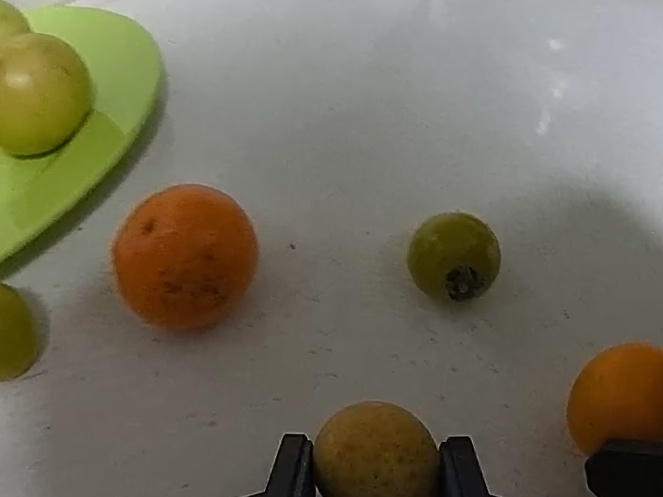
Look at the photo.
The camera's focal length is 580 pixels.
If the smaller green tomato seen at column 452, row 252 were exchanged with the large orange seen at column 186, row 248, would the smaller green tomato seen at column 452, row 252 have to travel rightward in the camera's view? no
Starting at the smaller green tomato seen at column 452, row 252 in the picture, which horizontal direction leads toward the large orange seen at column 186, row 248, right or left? left
